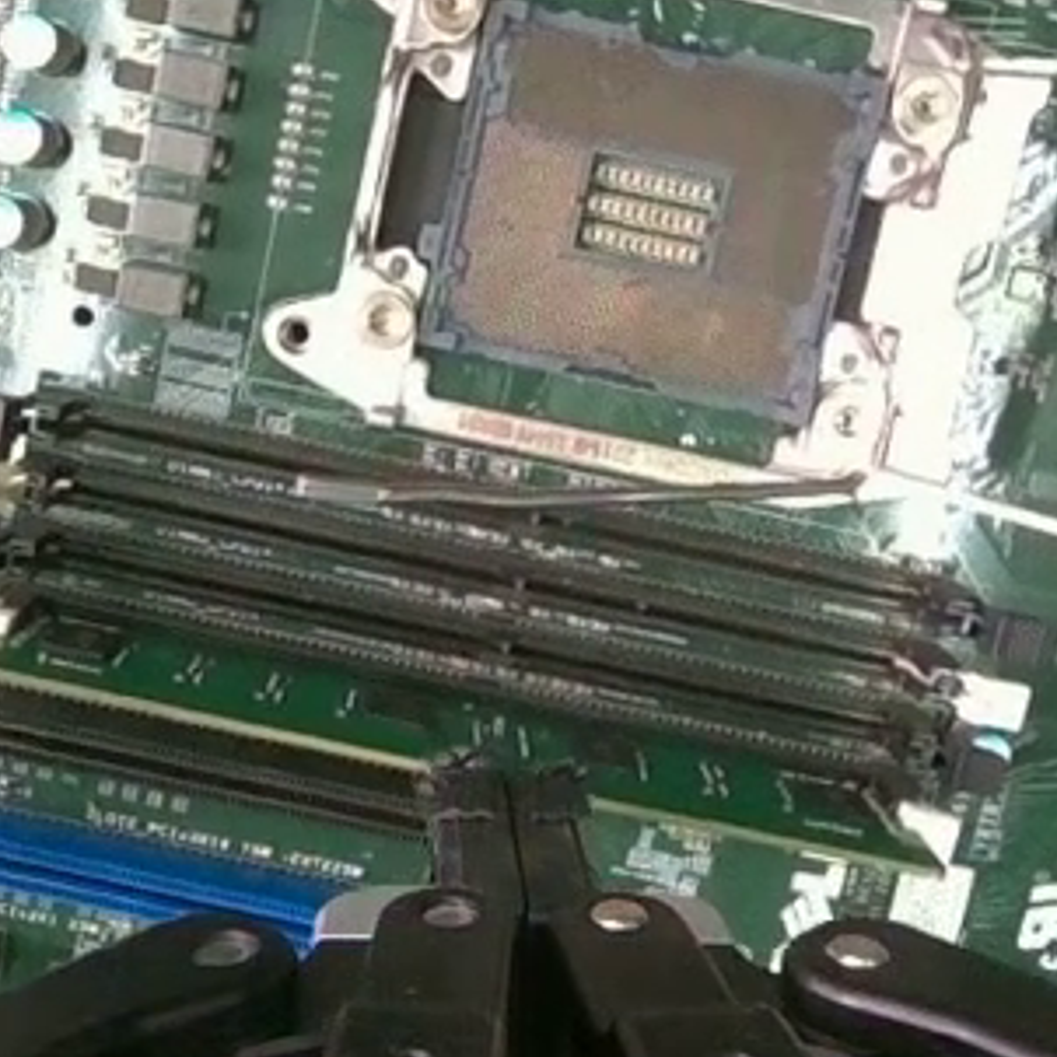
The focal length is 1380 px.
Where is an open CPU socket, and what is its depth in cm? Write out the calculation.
Location: (659, 211)
Edges: (370, 151), (1044, 298)
Size in pixels = √((1044 - 370)² + (298 - 151)²) = 690 px
True size ≈ 10.3 cm
Depth = focal length · true size / size in pixels = 1380 · 10.3 / 690 = 20.6 cm
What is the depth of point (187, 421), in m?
0.21
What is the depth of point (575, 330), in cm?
20.5
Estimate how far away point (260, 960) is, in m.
0.10
